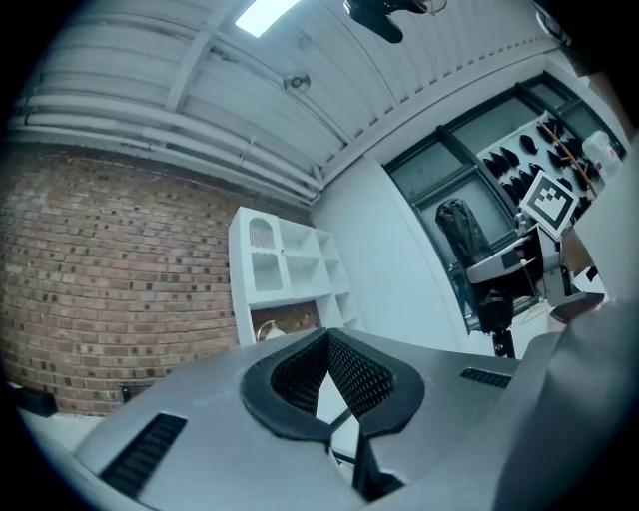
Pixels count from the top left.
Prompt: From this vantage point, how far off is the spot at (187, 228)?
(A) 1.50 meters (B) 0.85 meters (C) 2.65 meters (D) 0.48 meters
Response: (B) 0.85 meters

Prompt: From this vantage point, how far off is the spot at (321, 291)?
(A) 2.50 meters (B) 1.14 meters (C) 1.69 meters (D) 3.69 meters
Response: (B) 1.14 meters

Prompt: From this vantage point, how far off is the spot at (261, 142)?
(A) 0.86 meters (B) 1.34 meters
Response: (B) 1.34 meters

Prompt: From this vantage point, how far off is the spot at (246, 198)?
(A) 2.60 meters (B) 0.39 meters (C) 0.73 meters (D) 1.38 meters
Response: (D) 1.38 meters

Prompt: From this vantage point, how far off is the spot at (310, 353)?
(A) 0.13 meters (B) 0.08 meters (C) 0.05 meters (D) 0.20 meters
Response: (B) 0.08 meters

